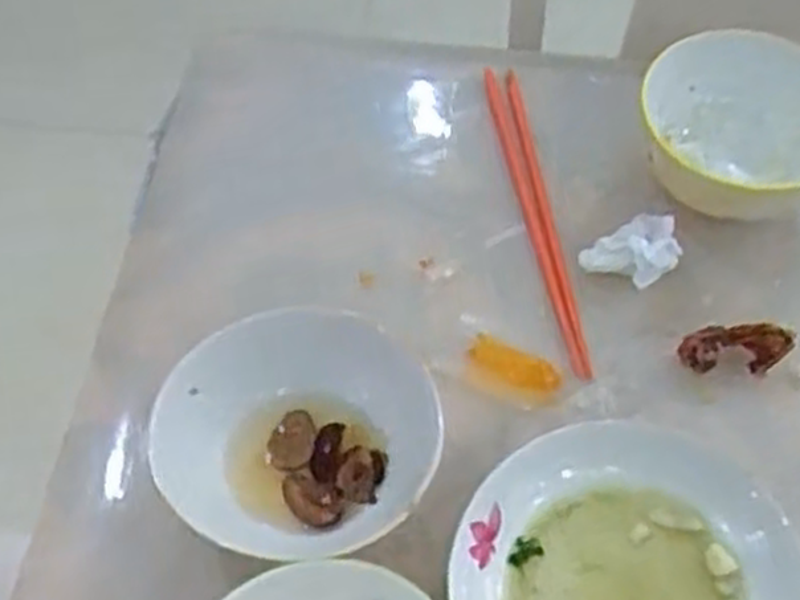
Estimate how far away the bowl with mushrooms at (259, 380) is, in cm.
52.3
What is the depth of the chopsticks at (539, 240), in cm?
64.1
